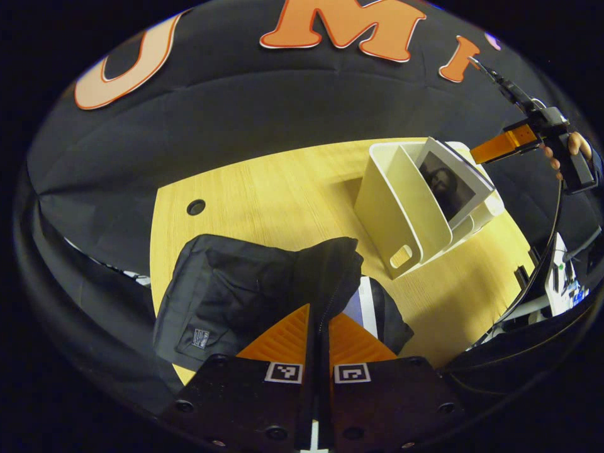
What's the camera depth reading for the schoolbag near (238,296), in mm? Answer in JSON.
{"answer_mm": 344}
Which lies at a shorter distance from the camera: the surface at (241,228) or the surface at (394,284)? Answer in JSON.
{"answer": "surface at (394,284)"}
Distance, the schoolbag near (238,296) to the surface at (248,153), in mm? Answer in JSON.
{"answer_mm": 464}
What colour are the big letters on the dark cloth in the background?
The big letters are orange.
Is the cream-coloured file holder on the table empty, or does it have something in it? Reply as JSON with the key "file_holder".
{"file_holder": "has something in it"}
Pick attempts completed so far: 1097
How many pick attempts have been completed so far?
So far, 1097 pick attempts have been completed.
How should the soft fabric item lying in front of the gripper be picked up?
Pinch a fold of fabric and lift gently.
